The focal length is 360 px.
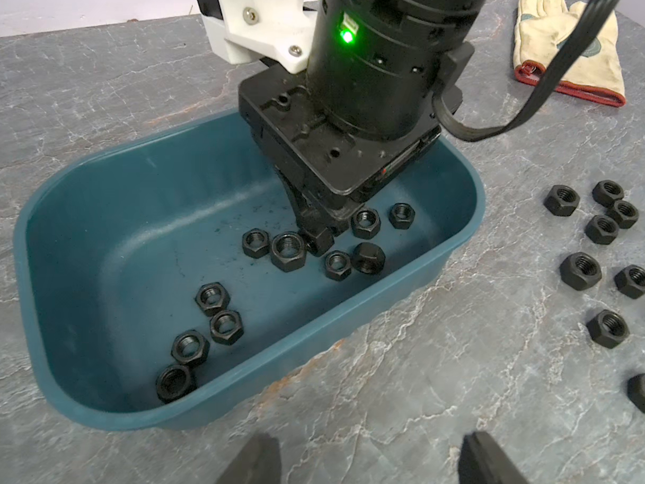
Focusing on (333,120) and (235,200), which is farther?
(235,200)

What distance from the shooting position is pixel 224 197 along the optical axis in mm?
290

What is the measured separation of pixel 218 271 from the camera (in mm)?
259

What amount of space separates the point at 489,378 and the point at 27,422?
0.861 feet

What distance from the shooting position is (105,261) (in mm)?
259

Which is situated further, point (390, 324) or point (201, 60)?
point (201, 60)

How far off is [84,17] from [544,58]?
0.556 meters

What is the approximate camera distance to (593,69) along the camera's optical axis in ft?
1.325

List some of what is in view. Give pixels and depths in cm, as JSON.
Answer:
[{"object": "storage box", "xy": [250, 378], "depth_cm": 16.8}, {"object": "nuts", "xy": [634, 283], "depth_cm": 23.6}, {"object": "desktop", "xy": [512, 365], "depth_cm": 21.7}]

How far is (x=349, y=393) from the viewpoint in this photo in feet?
0.695

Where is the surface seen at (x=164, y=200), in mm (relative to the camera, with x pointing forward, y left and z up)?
(268, 109, 27)

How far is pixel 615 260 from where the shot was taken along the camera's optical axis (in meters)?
0.261

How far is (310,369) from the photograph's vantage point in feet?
0.724

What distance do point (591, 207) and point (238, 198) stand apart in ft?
1.000

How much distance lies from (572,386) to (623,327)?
5.6 cm

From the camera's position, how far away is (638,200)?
0.297m

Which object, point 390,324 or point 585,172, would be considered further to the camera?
point 585,172

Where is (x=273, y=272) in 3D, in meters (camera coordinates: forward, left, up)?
(0.258, 0.033, -0.020)
